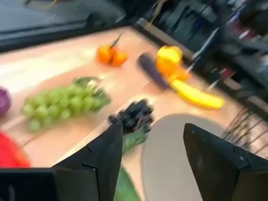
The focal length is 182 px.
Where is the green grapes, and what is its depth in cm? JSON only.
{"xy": [61, 103], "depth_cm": 27.4}
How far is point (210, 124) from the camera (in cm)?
49.0
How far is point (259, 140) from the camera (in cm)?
54.2
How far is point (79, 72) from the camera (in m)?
0.419
